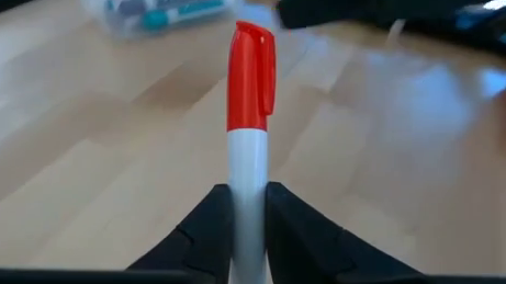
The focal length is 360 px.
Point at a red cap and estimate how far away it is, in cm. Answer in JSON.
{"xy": [253, 50], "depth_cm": 11.1}
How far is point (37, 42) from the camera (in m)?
0.378
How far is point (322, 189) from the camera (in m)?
0.248
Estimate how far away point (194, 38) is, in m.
0.402
